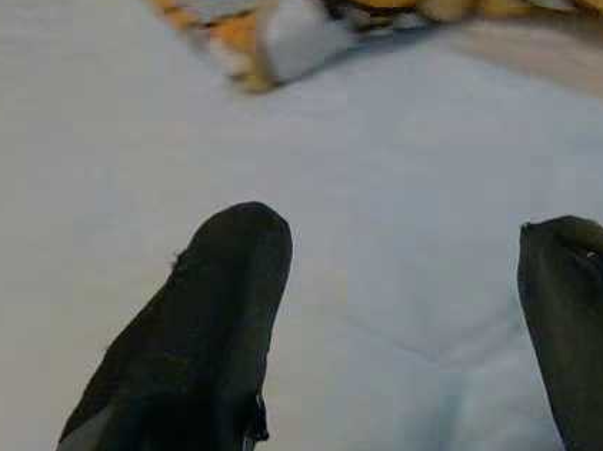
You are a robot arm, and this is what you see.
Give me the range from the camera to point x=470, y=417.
about 26.8 cm
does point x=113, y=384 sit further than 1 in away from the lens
yes
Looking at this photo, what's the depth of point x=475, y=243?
about 29.0 cm
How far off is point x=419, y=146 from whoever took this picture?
about 32.5 cm
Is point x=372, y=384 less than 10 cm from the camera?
no
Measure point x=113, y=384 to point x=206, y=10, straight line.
about 43.2 cm
